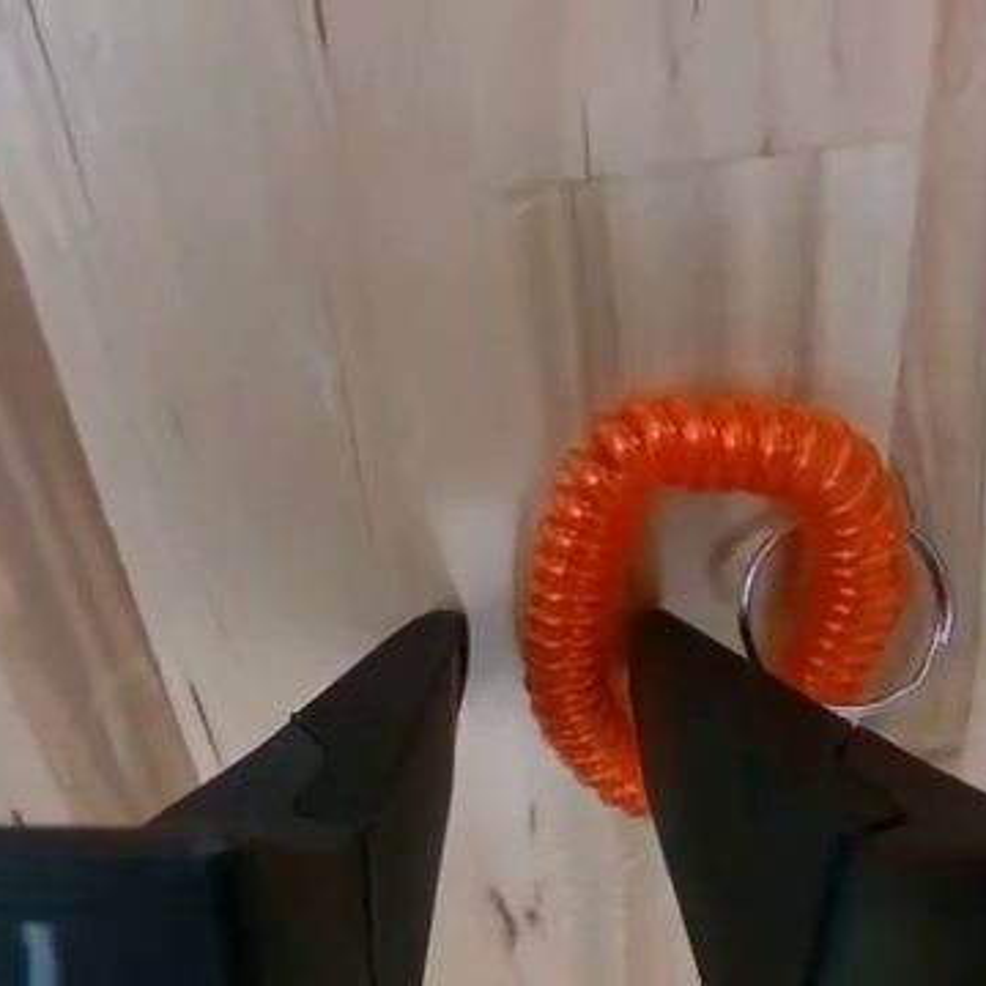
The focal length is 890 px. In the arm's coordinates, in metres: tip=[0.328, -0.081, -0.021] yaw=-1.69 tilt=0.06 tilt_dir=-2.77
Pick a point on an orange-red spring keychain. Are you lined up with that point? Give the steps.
Orange-red spring keychain: pixel (582, 571)
Going straight down, the gripper lands at: (556, 656)
Gap right in the picture ≈ -0.001 m
Gap up in the picture ≈ 0.024 m
Picture right, in the arm's axes = (cos(yaw), sin(yaw)) = (cos(-1.69), sin(-1.69)) = (-0.119, -0.993)
Picture up, in the arm's axes = (-sin(yaw), cos(yaw)) = (0.993, -0.119)
Move = gap right × picture right + gap up × picture up = -0.001 × (-0.119, -0.993) + 0.024 × (0.993, -0.119) = (0.024, -0.002) m
Goal = tip + move = (0.328, -0.081) + (0.024, -0.002) = (0.352, -0.083) m
Distance to move = √(0.024² + (-0.002)²) = 0.024 m
Lined up (within 0.02 m)? 0.024 ≥ 0.02, so no
